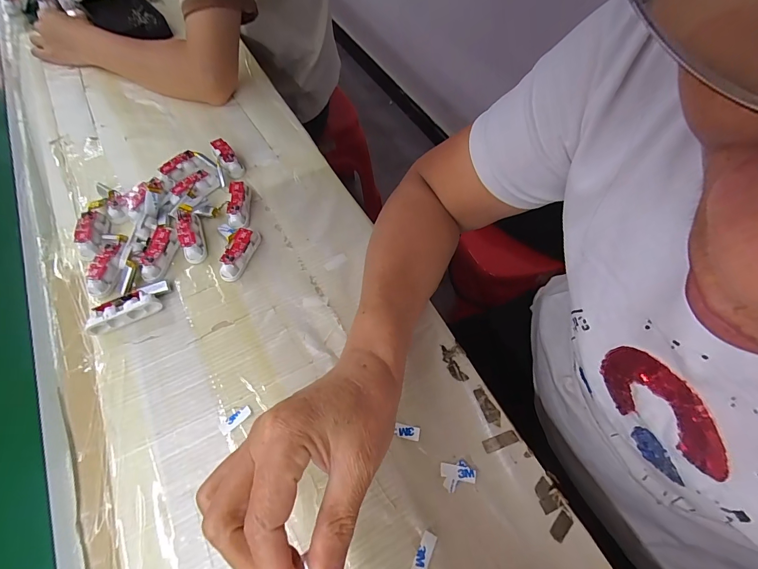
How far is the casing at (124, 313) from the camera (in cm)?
34.0
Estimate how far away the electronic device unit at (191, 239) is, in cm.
38.4
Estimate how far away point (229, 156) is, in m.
0.43
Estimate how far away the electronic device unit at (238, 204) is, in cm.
40.5
